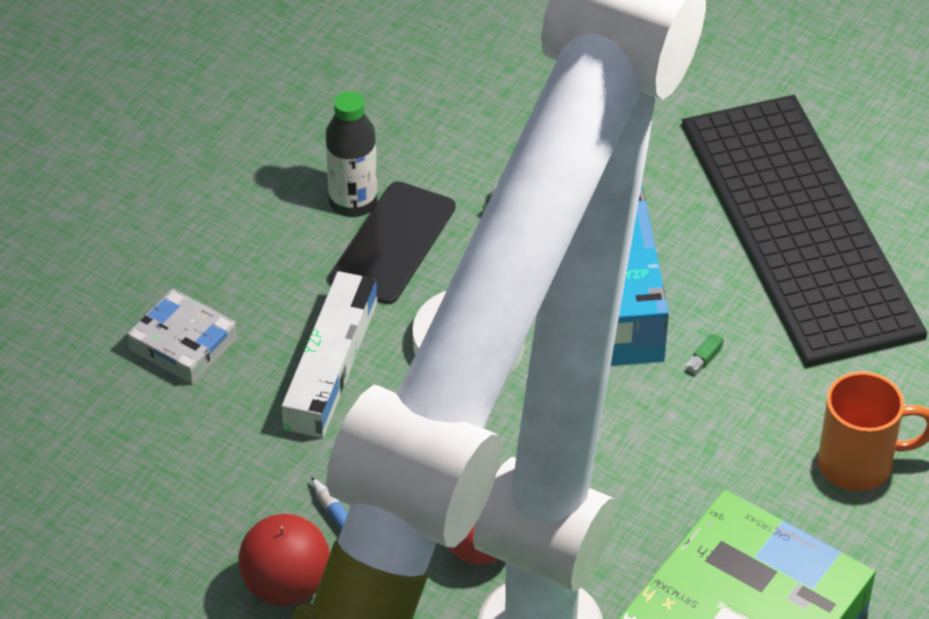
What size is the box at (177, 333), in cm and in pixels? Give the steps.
Real span ≈ 8.5 cm
Edge pixels: (145, 316), (218, 356)
Span in pixels = √((218 - 145)² + (356 - 316)²) = 83 px
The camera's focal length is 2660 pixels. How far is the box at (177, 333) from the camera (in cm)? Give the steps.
Depth = focal length × real span / span in pixels = 2660 × 8.5 / 83 = 272.4 cm
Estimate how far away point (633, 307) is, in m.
2.595
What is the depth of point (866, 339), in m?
2.648
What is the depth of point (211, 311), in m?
2.654
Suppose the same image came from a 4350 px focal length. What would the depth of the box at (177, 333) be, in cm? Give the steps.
Depth = focal length × real span / span in pixels = 4350 × 8.5 / 83 = 445.5 cm
